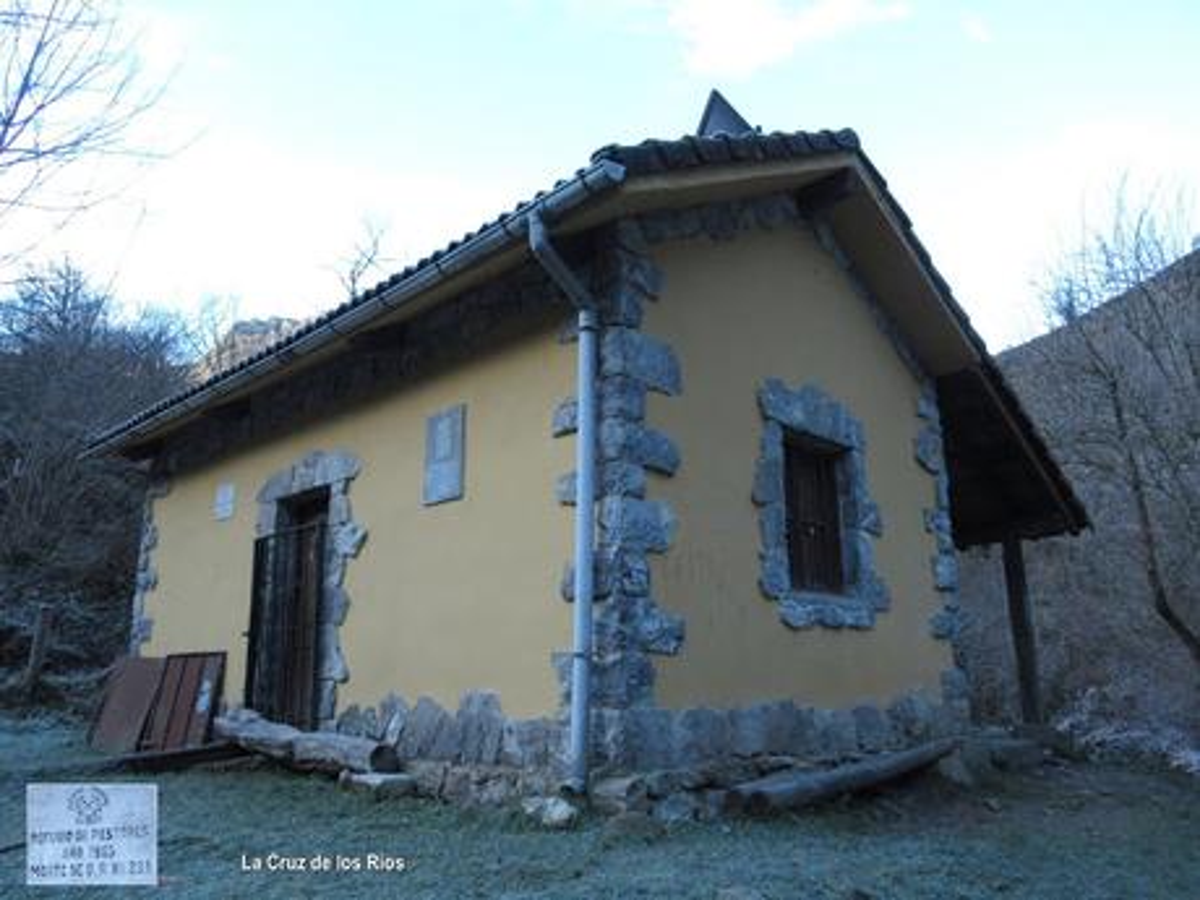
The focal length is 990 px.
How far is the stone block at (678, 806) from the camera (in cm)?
434.8
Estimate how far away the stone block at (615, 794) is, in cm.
424.6
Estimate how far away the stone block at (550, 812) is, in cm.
422.1
